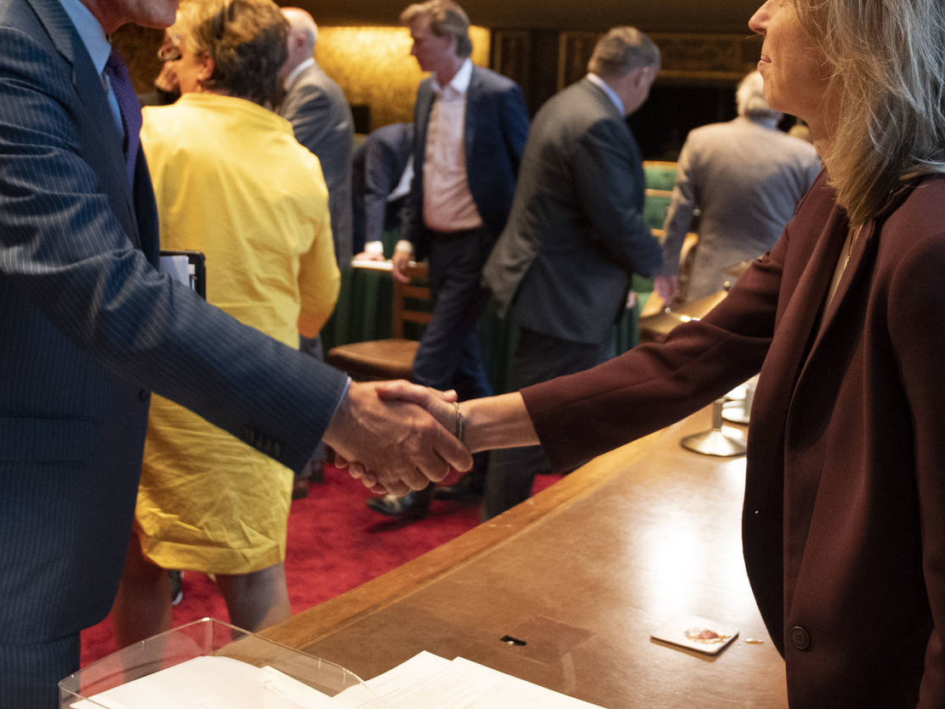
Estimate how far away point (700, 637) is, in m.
1.47
